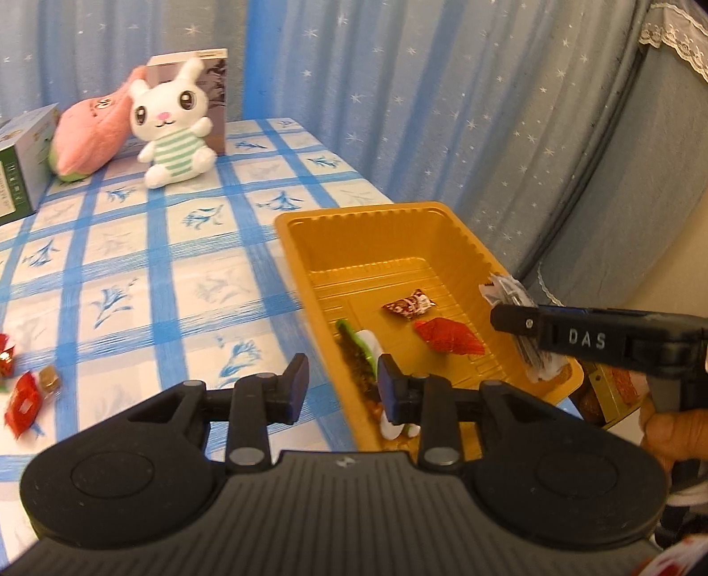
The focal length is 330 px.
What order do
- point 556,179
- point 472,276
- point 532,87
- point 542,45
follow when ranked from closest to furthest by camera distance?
point 472,276 < point 542,45 < point 532,87 < point 556,179

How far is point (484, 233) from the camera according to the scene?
119.4cm

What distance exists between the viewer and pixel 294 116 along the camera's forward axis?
71.8 centimetres

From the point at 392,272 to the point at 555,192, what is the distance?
96.5 centimetres

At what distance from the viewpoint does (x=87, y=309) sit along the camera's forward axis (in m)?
0.27

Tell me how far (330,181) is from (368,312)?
0.854 ft

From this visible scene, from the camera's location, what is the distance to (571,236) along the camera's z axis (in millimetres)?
981

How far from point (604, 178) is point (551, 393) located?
964 millimetres

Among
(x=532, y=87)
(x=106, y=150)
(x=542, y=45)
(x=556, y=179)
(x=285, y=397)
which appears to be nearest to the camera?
(x=285, y=397)

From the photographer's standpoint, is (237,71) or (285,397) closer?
(285,397)

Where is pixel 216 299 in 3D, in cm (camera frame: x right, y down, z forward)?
(-13.8, 1.2, 31.6)

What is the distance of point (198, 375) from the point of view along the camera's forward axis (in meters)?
0.26

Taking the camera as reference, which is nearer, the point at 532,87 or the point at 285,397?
the point at 285,397

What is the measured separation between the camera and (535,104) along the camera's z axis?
82.3cm

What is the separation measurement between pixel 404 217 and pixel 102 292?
0.35 m

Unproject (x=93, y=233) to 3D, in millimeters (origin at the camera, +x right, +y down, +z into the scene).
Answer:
(-342, -69, 336)

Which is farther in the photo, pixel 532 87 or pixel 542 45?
pixel 532 87

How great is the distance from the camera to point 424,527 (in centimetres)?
4.3

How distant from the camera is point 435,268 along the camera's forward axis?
40.3 cm

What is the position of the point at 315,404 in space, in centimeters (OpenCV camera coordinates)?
(-3.1, 9.7, 26.4)

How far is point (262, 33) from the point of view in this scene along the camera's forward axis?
0.56 metres

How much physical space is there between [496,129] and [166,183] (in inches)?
35.66

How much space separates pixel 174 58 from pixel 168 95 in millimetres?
101
